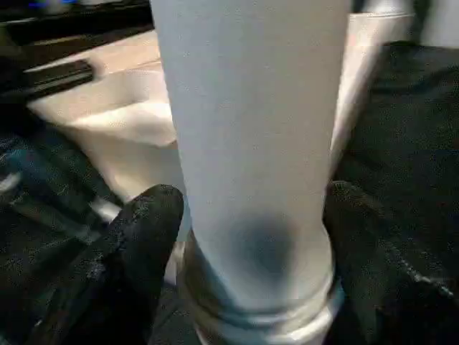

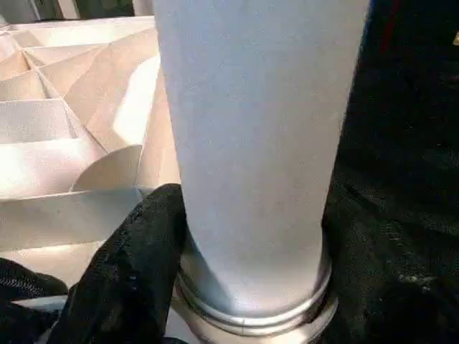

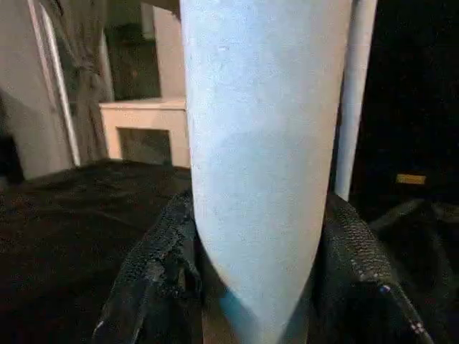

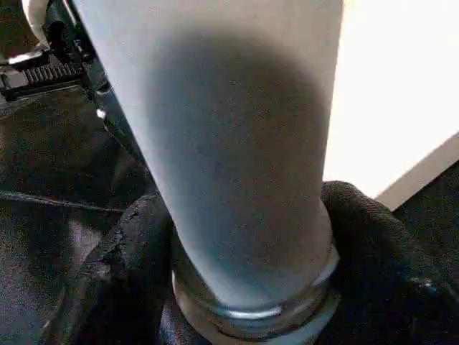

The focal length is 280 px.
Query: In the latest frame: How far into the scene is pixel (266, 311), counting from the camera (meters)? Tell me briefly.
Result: 0.078 metres or so.
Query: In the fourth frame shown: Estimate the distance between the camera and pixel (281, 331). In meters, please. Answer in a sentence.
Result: It's 0.079 metres away.
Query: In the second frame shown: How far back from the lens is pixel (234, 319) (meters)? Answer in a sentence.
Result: Its depth is about 0.077 metres.
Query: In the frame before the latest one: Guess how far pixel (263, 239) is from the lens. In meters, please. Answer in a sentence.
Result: The camera is 0.069 metres from pixel (263, 239).
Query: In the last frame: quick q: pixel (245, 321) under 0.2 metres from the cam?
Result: Yes.
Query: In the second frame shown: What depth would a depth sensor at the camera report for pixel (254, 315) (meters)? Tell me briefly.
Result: Maybe 0.076 metres.
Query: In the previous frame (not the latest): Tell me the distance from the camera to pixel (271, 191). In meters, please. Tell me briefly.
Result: 0.065 metres from the camera.
